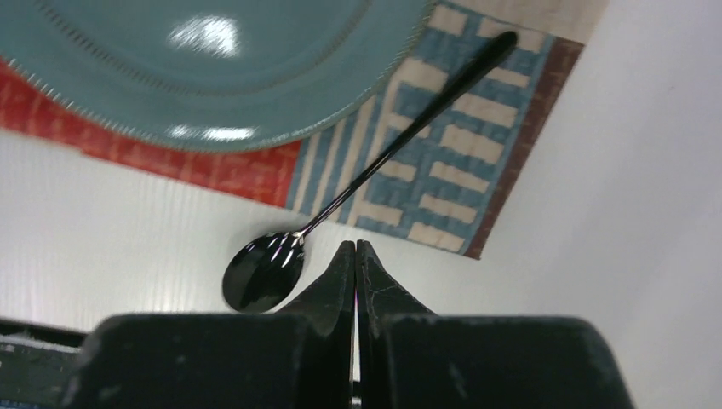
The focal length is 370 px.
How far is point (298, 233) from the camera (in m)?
0.22
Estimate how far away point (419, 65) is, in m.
0.19
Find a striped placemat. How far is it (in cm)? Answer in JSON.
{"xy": [432, 199], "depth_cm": 20.8}
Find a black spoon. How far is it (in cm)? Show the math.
Pixel: (261, 276)
Opposite edges: (230, 306), (504, 32)
Span in the image = sqrt((504 - 230)**2 + (306 - 32)**2) = 387 px
True span ~ 20.8 cm
Depth = focal length * true span / span in the image = 370 * 20.8 / 387 = 19.9 cm
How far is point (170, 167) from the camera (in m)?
0.19
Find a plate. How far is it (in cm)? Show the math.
Pixel: (209, 76)
Opposite edges: (24, 75), (389, 75)
Span in the image = 389 - 24 = 365 px
True span ~ 16.3 cm
Depth = focal length * true span / span in the image = 370 * 16.3 / 365 = 16.5 cm
